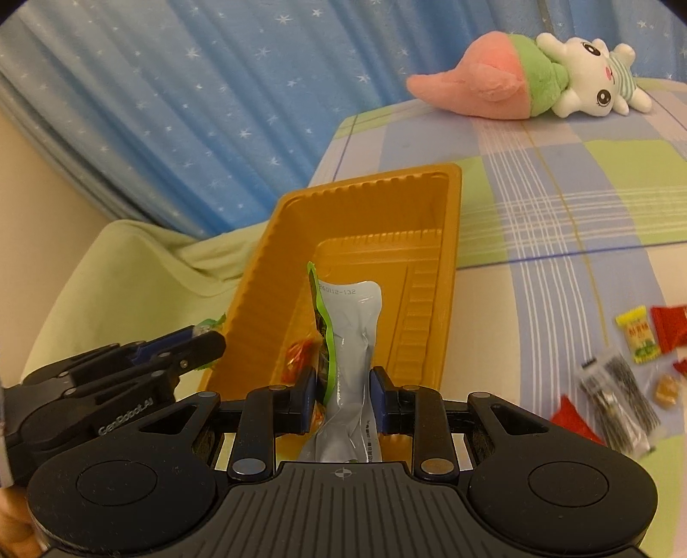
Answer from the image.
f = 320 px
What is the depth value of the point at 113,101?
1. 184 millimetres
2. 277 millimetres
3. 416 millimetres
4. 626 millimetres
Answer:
4
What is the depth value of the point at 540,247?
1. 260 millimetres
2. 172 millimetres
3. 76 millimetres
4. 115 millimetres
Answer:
1
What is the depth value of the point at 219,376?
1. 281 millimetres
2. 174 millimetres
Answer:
1
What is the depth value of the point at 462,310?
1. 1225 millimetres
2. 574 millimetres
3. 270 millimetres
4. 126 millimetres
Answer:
3
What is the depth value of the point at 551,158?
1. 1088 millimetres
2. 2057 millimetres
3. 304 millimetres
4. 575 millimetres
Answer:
3
